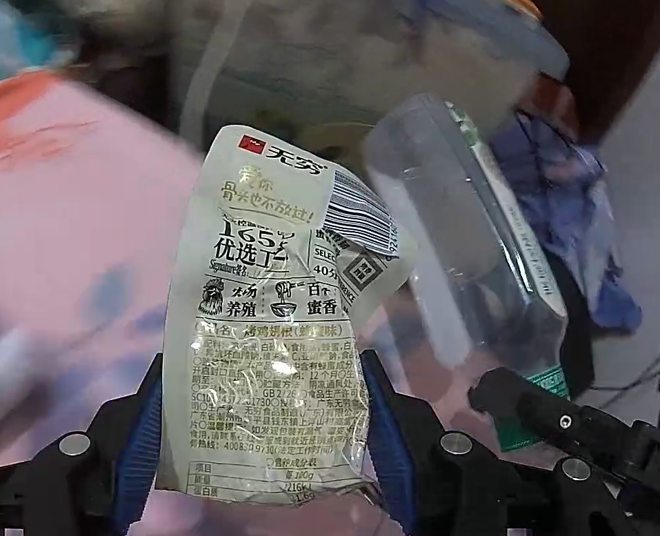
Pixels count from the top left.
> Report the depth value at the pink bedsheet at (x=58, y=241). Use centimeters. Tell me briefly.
Relative to the camera, the pink bedsheet at (x=58, y=241) sits at a depth of 23.0 cm.
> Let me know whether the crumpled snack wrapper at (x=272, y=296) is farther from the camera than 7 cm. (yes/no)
Yes
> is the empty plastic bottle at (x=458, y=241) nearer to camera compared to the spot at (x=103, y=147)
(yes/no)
Yes
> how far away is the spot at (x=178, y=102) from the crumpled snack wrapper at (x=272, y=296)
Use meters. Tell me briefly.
Straight-line distance, the crumpled snack wrapper at (x=272, y=296) to the spot at (x=178, y=102): 0.510 m.
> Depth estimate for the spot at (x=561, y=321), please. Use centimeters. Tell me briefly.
The camera is separated from the spot at (x=561, y=321) by 16.8 cm.
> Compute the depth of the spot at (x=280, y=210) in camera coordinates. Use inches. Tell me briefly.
The spot at (x=280, y=210) has a depth from the camera of 5.1 in.
